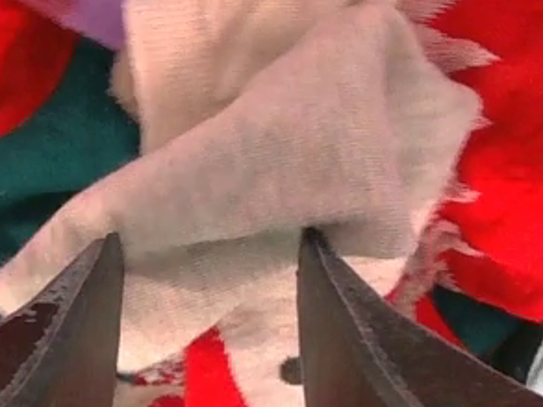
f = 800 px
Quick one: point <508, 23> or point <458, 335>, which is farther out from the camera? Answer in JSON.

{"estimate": "point <458, 335>"}

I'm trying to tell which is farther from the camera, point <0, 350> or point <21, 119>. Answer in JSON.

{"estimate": "point <21, 119>"}

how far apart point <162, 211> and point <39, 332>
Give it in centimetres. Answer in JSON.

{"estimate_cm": 5.6}

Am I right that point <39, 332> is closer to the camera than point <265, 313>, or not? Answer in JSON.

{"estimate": true}

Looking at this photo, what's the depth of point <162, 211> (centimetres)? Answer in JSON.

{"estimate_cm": 14.9}

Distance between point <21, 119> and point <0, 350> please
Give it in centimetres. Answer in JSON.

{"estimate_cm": 10.2}

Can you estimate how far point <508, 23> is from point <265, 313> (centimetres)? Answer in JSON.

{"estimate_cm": 7.6}

